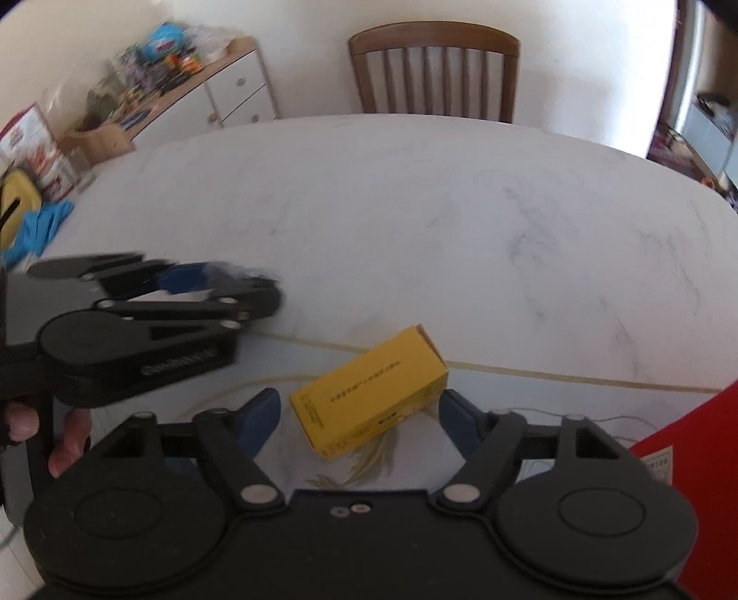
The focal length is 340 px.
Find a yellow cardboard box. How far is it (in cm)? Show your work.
Pixel: (371, 395)
Edges: (303, 432), (441, 356)
Size in the image = sqrt((441 - 303)^2 + (432 - 356)^2) = 158 px
Actual size ≈ 7.2 cm
Depth = focal length * actual size / size in the image = 340 * 7.2 / 158 = 15.5 cm
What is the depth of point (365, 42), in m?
0.680
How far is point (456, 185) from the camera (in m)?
0.271
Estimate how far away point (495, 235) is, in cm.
23.4
